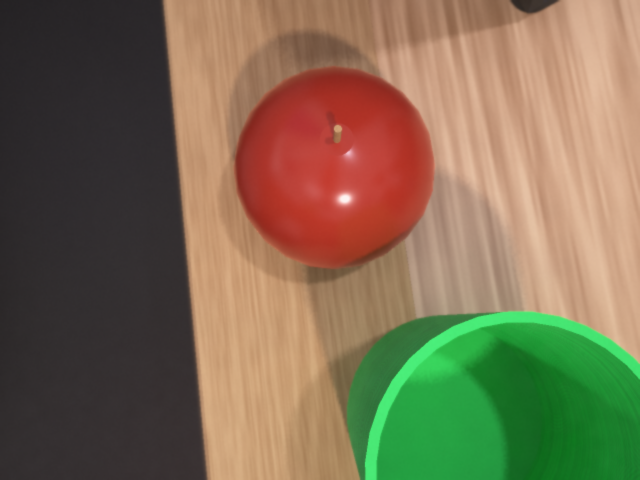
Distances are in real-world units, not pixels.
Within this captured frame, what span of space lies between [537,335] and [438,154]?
0.105 metres

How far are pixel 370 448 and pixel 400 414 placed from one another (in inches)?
3.72

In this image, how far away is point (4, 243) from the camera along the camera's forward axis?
93.8 cm

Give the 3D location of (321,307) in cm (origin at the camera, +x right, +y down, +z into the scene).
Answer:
(0.1, 3.1, 24.7)

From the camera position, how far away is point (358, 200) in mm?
183

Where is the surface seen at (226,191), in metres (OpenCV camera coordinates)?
(-0.044, -0.023, 0.255)

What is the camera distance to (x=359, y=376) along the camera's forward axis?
22.1 cm

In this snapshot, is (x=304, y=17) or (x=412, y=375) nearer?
(x=412, y=375)

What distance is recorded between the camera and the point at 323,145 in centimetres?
18.1

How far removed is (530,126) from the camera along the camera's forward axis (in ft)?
0.852

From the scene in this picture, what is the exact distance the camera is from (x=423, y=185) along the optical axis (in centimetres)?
19.7

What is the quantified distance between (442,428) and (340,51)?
183 mm

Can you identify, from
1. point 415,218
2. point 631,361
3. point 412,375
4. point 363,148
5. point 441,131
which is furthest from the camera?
point 441,131

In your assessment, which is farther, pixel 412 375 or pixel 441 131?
pixel 441 131

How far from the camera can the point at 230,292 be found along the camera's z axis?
248 mm

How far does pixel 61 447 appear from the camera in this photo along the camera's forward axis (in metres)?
0.887

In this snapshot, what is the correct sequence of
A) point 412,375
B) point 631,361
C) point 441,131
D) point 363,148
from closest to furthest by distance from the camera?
point 631,361
point 363,148
point 412,375
point 441,131

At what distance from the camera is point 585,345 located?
160 millimetres

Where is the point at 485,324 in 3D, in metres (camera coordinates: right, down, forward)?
(0.046, 0.024, 0.151)

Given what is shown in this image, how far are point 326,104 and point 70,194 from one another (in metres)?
0.885

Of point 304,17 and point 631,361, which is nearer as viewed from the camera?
point 631,361

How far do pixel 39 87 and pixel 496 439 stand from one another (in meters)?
1.018

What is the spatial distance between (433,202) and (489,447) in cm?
11.1
